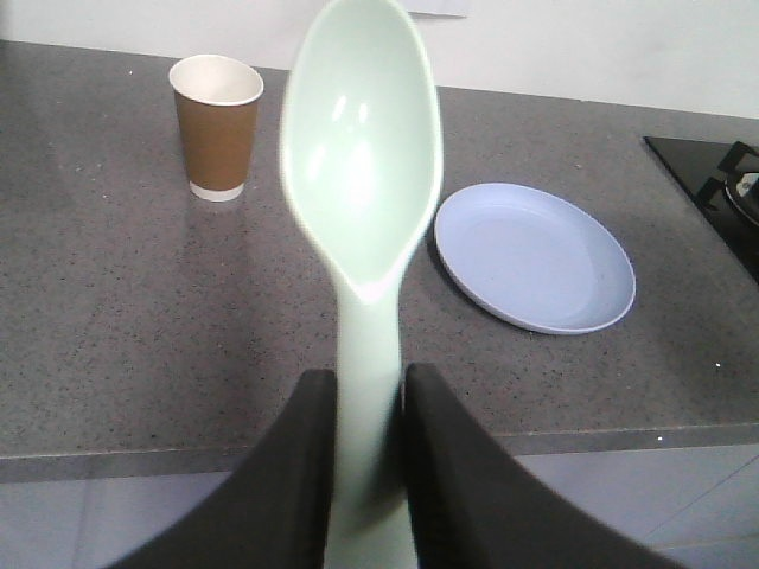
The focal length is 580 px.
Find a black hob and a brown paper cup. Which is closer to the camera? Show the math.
Black hob: pixel (718, 172), depth ≈ 88.4 cm
Brown paper cup: pixel (217, 89), depth ≈ 61.3 cm
Compare the depths: 61.3 < 88.4
Closer: brown paper cup
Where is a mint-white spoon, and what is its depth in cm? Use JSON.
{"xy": [359, 142], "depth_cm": 14.1}
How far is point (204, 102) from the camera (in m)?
0.539
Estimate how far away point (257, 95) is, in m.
0.561
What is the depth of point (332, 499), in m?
0.107
